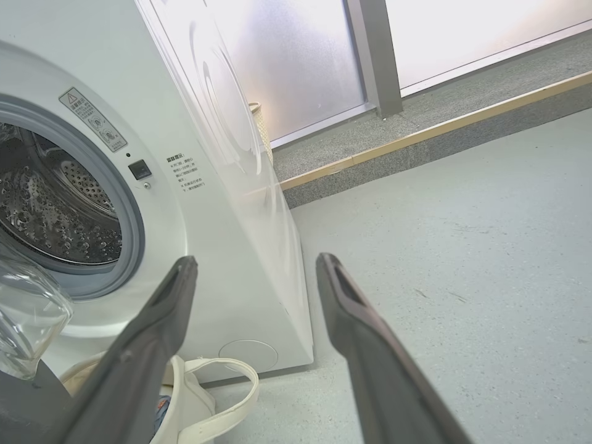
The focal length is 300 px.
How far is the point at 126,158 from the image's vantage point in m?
0.36

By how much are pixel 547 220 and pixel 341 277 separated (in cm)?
85.2

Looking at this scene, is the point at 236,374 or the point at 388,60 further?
the point at 388,60

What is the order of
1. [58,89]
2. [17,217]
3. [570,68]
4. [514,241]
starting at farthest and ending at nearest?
[570,68]
[514,241]
[17,217]
[58,89]

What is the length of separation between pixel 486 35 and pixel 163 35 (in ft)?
4.24

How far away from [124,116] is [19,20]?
0.13 m

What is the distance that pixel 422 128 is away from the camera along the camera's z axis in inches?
41.28

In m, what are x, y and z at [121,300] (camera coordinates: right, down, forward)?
(-0.303, 0.137, 0.491)

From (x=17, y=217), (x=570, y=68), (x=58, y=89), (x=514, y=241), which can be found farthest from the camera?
(x=570, y=68)

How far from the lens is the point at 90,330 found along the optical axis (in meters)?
0.51

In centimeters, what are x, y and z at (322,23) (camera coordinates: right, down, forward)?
(9.3, -72.1, 110.9)

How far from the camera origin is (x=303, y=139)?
127.2 centimetres

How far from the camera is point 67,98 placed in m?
0.31

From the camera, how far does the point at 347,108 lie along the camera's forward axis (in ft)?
4.21

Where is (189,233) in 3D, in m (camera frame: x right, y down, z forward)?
(-0.146, 0.016, 0.399)

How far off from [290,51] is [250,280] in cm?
101.2

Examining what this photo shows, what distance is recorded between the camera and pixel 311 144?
1.22 m

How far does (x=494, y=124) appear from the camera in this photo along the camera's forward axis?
104.7 centimetres

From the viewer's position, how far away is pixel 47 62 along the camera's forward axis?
10.98 inches

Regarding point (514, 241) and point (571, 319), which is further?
point (514, 241)

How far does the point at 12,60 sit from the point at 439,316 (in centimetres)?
77.1

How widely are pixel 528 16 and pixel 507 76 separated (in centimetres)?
22.7

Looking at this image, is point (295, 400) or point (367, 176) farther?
point (367, 176)
